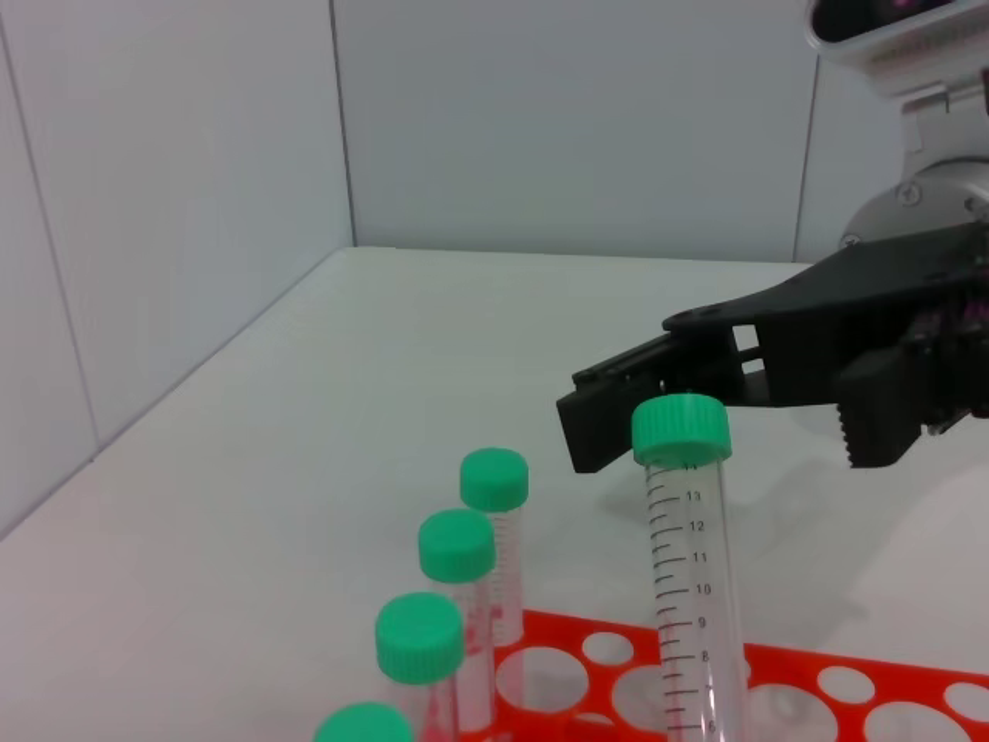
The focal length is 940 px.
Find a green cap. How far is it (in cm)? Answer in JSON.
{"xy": [421, 626], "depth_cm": 21.8}
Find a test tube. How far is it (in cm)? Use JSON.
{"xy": [455, 537], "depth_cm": 24.9}
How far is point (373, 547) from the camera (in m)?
0.434
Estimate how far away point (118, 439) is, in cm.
52.5
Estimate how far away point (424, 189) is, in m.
0.797
